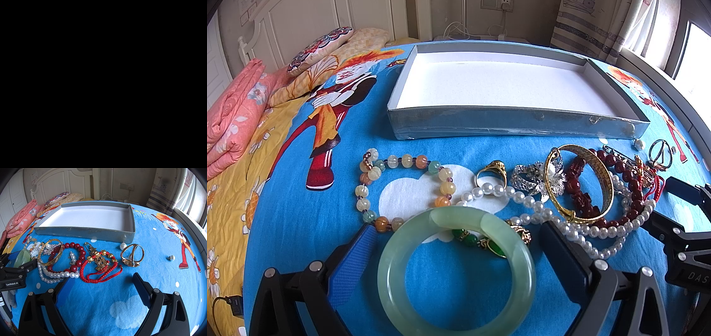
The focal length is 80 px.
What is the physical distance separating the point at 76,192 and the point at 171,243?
3.974ft

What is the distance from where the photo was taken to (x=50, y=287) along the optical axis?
104 mm

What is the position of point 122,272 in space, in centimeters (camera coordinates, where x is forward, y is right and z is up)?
(12.4, 3.0, -2.9)

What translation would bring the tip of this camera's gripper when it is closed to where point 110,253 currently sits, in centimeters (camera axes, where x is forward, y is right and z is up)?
(1.7, 1.1, 3.8)

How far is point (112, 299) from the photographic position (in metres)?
0.098

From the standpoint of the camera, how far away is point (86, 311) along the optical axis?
0.286ft

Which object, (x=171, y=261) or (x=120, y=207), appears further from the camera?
(x=120, y=207)

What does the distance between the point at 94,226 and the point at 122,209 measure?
138 millimetres

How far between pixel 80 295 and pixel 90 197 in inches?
45.43

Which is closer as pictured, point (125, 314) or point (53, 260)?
point (125, 314)

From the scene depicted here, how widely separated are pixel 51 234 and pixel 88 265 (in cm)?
14.3

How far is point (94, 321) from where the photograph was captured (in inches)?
3.09

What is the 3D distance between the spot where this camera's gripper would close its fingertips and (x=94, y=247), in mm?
59

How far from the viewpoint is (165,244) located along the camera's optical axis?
0.161 m

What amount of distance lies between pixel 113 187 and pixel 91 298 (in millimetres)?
1108

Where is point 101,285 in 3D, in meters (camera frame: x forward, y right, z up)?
(0.111, -0.004, -0.047)

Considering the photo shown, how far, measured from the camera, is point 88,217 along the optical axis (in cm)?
22.6

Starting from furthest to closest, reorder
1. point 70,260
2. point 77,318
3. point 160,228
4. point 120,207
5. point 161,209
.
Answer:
point 161,209 > point 120,207 > point 160,228 > point 70,260 > point 77,318

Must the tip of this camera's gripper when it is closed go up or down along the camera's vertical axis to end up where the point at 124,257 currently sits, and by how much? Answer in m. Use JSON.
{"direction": "up", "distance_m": 0.030}

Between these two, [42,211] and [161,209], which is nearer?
[161,209]

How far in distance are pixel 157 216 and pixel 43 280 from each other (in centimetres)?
42.7

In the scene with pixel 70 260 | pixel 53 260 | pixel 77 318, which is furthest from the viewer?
pixel 70 260

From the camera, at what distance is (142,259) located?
122 mm

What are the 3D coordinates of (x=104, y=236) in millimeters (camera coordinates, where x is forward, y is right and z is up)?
(155, 0, 33)

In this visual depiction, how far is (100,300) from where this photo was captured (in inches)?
3.85

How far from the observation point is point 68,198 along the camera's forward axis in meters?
0.708

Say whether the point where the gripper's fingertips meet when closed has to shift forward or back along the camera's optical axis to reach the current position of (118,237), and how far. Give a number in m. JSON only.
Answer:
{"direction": "forward", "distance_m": 0.021}
